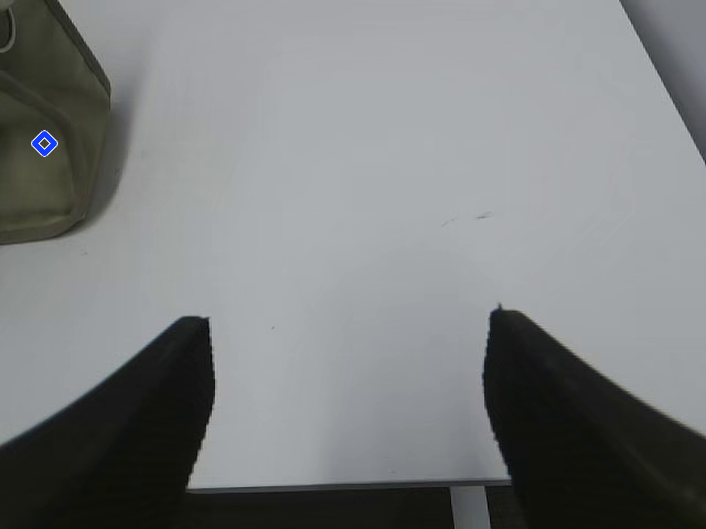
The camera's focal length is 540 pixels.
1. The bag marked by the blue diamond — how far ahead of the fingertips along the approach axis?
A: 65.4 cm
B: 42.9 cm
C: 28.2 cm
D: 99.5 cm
C
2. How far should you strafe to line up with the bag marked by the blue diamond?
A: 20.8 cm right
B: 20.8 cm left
B
